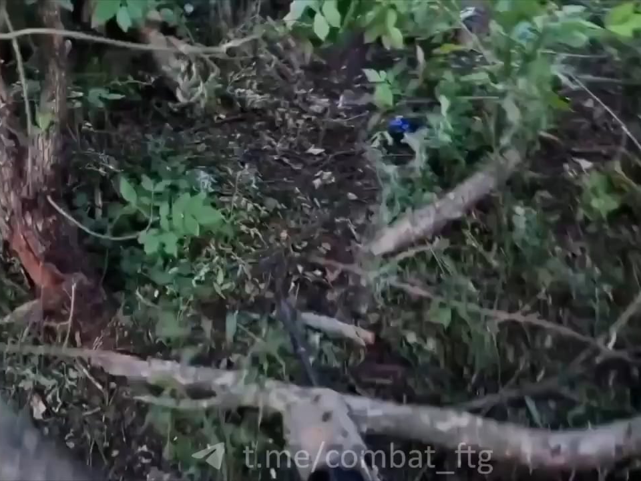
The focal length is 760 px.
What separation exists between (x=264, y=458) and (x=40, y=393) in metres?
0.36

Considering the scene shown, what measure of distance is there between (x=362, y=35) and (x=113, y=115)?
0.54m

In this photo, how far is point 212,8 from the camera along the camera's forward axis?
1378 millimetres

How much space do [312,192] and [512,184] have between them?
376mm

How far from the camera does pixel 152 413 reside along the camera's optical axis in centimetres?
109

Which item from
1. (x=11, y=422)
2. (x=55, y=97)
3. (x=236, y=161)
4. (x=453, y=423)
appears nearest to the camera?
(x=11, y=422)

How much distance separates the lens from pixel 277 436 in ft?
3.36

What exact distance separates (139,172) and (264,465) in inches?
22.0

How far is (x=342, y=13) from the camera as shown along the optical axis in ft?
2.86

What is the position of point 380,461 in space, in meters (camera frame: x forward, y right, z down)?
(0.98, 0.08, 0.29)

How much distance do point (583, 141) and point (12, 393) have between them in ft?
2.99

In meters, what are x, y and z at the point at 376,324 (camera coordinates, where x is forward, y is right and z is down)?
(1.16, 0.09, 0.13)

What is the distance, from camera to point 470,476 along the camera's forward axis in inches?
39.5

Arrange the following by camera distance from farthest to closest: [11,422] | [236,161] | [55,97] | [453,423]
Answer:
[236,161] → [55,97] → [453,423] → [11,422]

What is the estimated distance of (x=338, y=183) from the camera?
1366 mm

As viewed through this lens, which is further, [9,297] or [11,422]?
[9,297]

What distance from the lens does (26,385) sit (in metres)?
1.14

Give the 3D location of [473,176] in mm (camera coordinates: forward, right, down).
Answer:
(1171, 239, -99)

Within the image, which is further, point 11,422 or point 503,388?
point 503,388

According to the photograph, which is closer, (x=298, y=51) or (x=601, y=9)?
(x=601, y=9)

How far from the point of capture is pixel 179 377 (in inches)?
42.7

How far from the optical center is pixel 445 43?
114 centimetres

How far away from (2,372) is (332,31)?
0.69 meters
